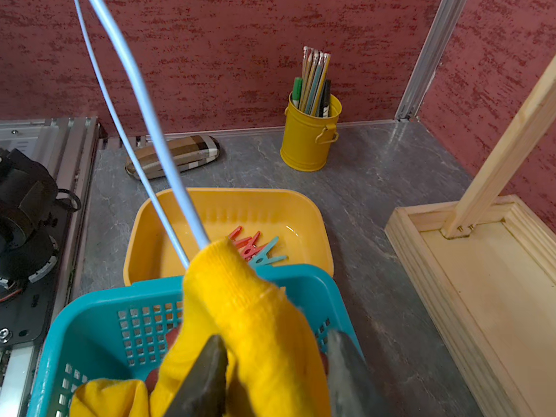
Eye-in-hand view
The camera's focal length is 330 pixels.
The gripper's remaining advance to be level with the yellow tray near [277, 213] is 359 millimeters.
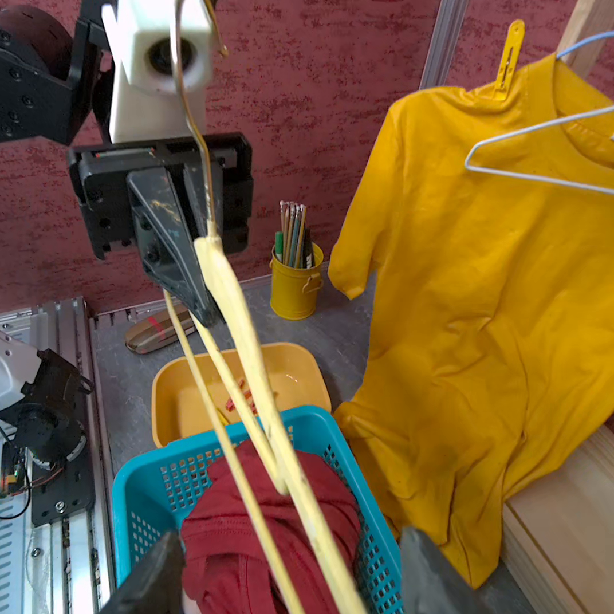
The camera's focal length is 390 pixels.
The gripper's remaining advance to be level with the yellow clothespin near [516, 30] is 355 millimeters.
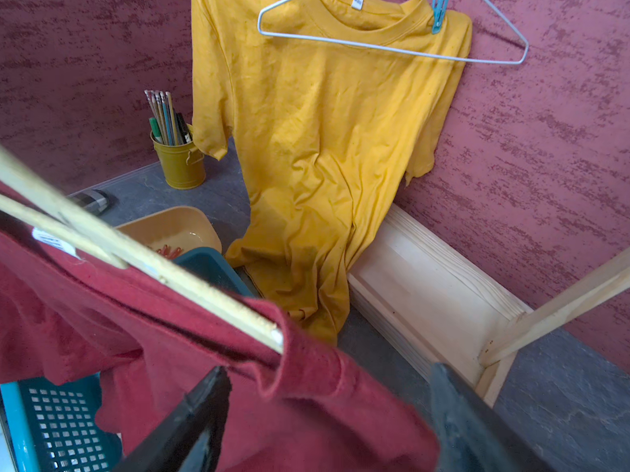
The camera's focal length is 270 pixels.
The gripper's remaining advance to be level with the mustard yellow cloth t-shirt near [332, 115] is 448 millimeters.
